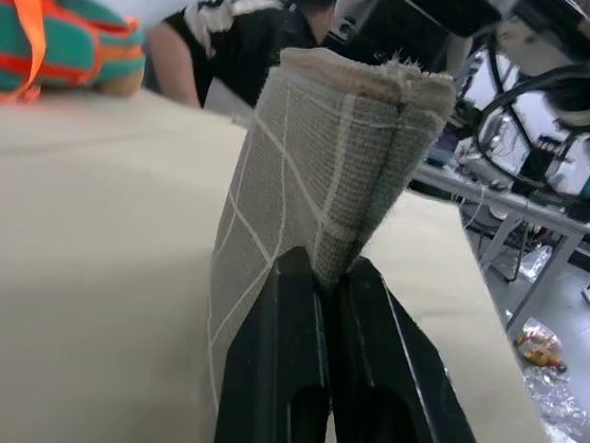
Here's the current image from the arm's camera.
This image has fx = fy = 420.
Tell me if point (425, 356) is beyond 1.6 inches from the camera. Reply YES or NO.
Answer:
YES
Can you see whether point (103, 80) or point (423, 11) is farther from the camera? Reply in plain English.
Answer:
Point (103, 80) is further.
Point (300, 177) is it farther from camera than point (181, 11)? Reply YES or NO.
Answer:
NO
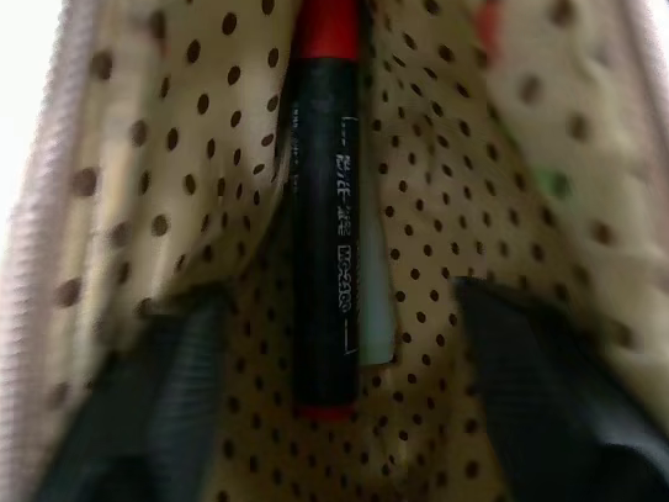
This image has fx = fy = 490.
Tell me if point (537, 301) is beyond 4.8 inches from the camera. Reply YES or NO.
Answer:
NO
Point (348, 304) is it farther from camera than point (132, 278)? Reply YES or NO.
Answer:
YES
